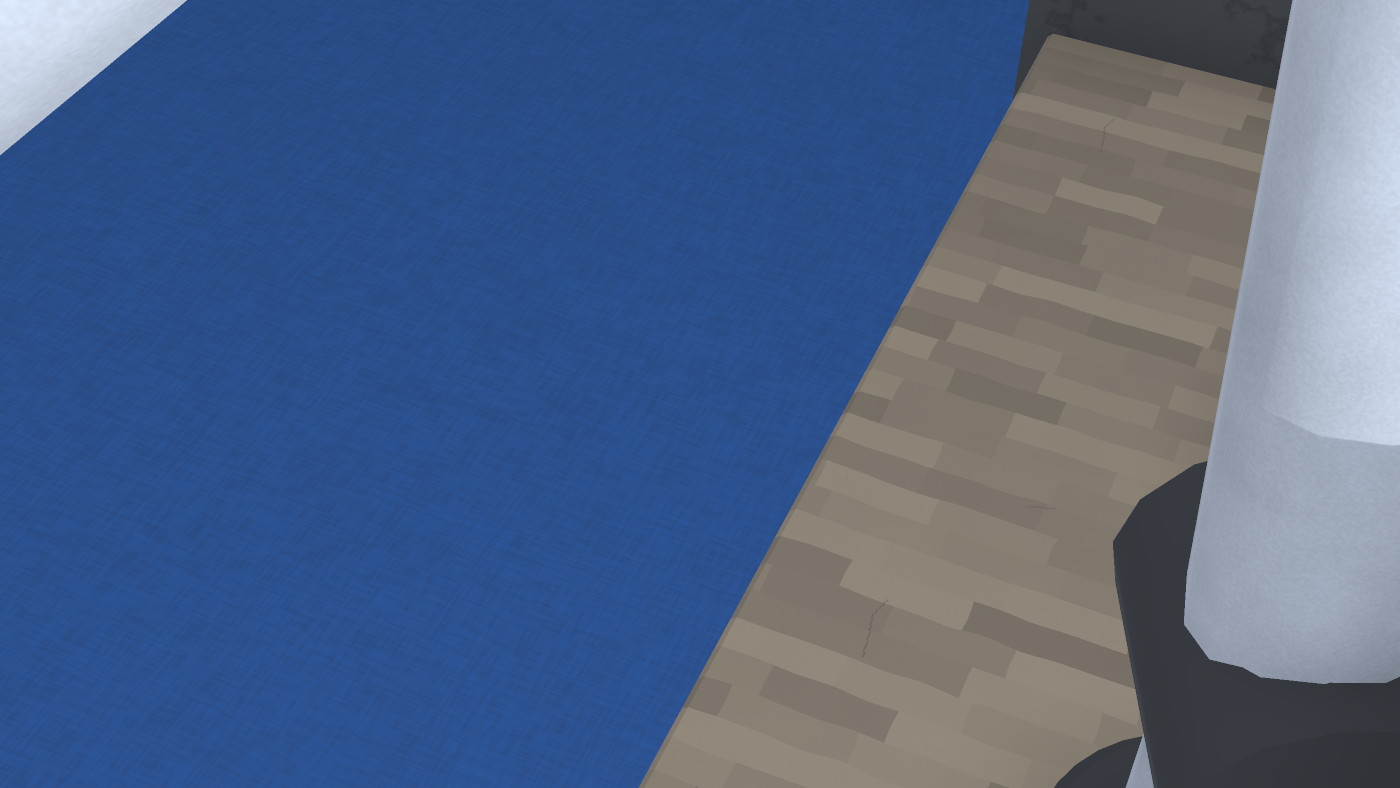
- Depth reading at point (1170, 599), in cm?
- Approx. 36.9 cm
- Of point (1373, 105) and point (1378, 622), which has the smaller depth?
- Point (1373, 105)
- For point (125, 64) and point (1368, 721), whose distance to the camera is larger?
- Point (125, 64)
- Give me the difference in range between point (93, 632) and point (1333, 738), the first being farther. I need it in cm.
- Approx. 133.4 cm
